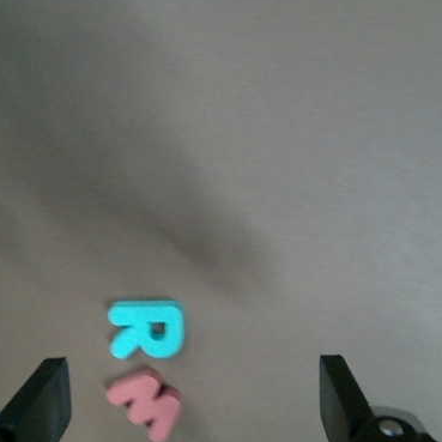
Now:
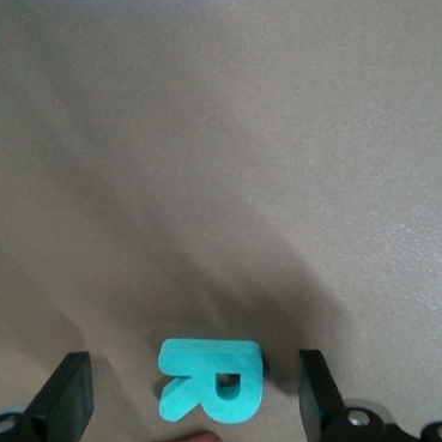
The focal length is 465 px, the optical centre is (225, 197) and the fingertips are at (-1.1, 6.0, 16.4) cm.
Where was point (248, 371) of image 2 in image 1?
[172, 320]
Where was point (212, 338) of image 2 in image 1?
[146, 299]
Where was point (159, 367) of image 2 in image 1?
[110, 320]
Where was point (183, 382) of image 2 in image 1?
[127, 330]
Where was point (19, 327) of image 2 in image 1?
[11, 300]
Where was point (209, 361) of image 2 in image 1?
[144, 314]
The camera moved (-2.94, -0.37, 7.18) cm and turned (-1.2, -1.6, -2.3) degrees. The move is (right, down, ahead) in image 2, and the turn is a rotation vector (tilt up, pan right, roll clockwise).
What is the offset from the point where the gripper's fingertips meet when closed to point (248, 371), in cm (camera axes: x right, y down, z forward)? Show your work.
Match in image 1: (172, 320)
Lens distortion: small
Corrected for the turn = (172, 320) rotated by (1.2, 1.6, 2.3) degrees = (181, 307)
Disparity in x = 181 − 248 = -67 px
Pixels from centre = 181 − 225 = -44 px
Depth = (focal length × move right − pixels from centre × move ahead) ÷ disparity = (465 × (-2.94) − (-44) × 7.18) ÷ (-67) = (-1367.1 − (-315.92)) ÷ (-67) = -1051.18 ÷ (-67) = 15.7 cm
Right of the camera = (x − centre x) × depth ÷ focal length = (248 − 225) × 15.7 ÷ 465 = 0.8 cm
Down from the camera = (y − centre y) × depth ÷ focal length = (371 − 197) × 15.7 ÷ 465 = 5.9 cm
From the fingertips = (right, down, depth) − fingertips = (0.8, 5.9, 15.7) − (-1.1, 6.0, 16.4) = (1.9, -0.1, -0.7) cm
Between the fingers? yes
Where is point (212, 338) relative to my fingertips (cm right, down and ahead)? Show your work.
Match in image 1: (146, 299)
Lens distortion: small
Corrected for the turn = (146, 299) rotated by (1.2, 1.6, 2.3) degrees = (156, 285)
Disparity in x = 156 − 212 = -56 px
Pixels from centre = 156 − 225 = -69 px
Depth = (focal length × move right − pixels from centre × move ahead) ÷ disparity = (465 × (-2.94) − (-69) × 7.18) ÷ (-56) = (-1367.1 − (-495.42)) ÷ (-56) = -871.68 ÷ (-56) = 15.6 cm
Right of the camera = (x − centre x) × depth ÷ focal length = (212 − 225) × 15.6 ÷ 465 = -0.4 cm
Down from the camera = (y − centre y) × depth ÷ focal length = (338 − 197) × 15.6 ÷ 465 = 4.7 cm
From the fingertips = (right, down, depth) − fingertips = (-0.4, 4.7, 15.6) − (-1.1, 6.0, 16.4) = (0.7, -1.3, -0.8) cm
Between the fingers? maybe
